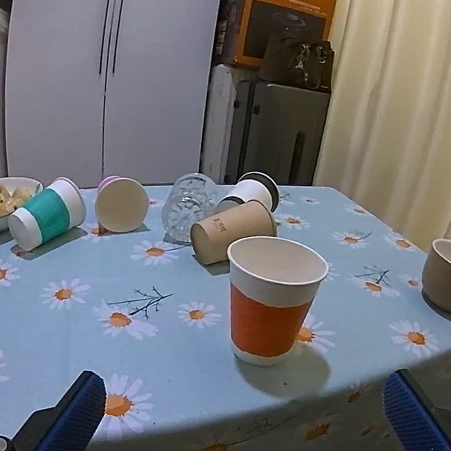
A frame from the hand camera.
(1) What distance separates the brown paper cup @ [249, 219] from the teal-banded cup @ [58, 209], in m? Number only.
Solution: 0.243
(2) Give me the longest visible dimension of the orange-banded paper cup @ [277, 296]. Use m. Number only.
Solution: 0.103
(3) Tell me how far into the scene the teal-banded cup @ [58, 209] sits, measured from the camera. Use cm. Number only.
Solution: 39.0
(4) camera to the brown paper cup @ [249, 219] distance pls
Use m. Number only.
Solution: 0.410
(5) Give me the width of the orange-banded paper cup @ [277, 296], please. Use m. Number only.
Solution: 0.062
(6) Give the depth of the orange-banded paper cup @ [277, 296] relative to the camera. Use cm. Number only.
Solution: 24.3
